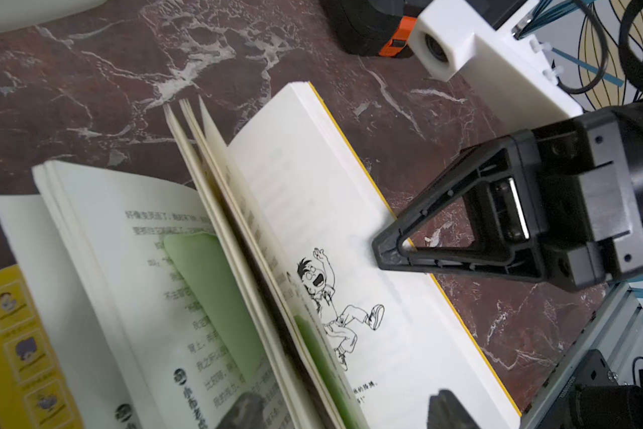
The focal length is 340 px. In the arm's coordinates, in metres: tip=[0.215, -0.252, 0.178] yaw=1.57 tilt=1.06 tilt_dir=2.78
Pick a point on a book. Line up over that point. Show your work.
Book: pixel (343, 338)
Going straight down, the gripper lands at: (209, 405)
Offset right in the picture ≈ 0.047 m
Offset up in the picture ≈ 0.030 m
Picture right, in the arm's axes = (cos(yaw), sin(yaw)) = (cos(1.57), sin(1.57)) = (0.001, 1.000)
Picture up, in the arm's axes = (-sin(yaw), cos(yaw)) = (-1.000, 0.001)
Move = offset right · picture right + offset up · picture up = 0.047 · (0.001, 1.000) + 0.030 · (-1.000, 0.001) = (-0.030, 0.047) m
Target = tip + move = (0.215, -0.252) + (-0.030, 0.047) = (0.185, -0.205) m
Length of the move = √((-0.030)² + 0.047²) = 0.056 m
Already lined up (within 0.02 m)? 0.056 ≥ 0.02, so no
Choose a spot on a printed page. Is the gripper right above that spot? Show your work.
Printed page: pixel (122, 210)
Going straight down, the gripper lands at: (209, 405)
Offset right in the picture ≈ -0.068 m
Offset up in the picture ≈ 0.062 m
Picture right, in the arm's axes = (cos(yaw), sin(yaw)) = (cos(1.57), sin(1.57)) = (0.001, 1.000)
Picture up, in the arm's axes = (-sin(yaw), cos(yaw)) = (-1.000, 0.001)
Move = offset right · picture right + offset up · picture up = -0.068 · (0.001, 1.000) + 0.062 · (-1.000, 0.001) = (-0.062, -0.068) m
Target = tip + move = (0.215, -0.252) + (-0.062, -0.068) = (0.153, -0.320) m
Length of the move = √((-0.062)² + (-0.068)²) = 0.092 m
Lined up (within 0.02 m)? 0.092 ≥ 0.02, so no
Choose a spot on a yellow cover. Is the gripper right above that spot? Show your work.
Yellow cover: pixel (32, 404)
Going straight down, the gripper lands at: (209, 405)
Offset right in the picture ≈ -0.089 m
Offset up in the picture ≈ 0.001 m
Picture right, in the arm's axes = (cos(yaw), sin(yaw)) = (cos(1.57), sin(1.57)) = (0.001, 1.000)
Picture up, in the arm's axes = (-sin(yaw), cos(yaw)) = (-1.000, 0.001)
Move = offset right · picture right + offset up · picture up = -0.089 · (0.001, 1.000) + 0.001 · (-1.000, 0.001) = (-0.001, -0.089) m
Target = tip + move = (0.215, -0.252) + (-0.001, -0.089) = (0.214, -0.341) m
Length of the move = √((-0.001)² + (-0.089)²) = 0.089 m
Lined up (within 0.02 m)? 0.089 ≥ 0.02, so no
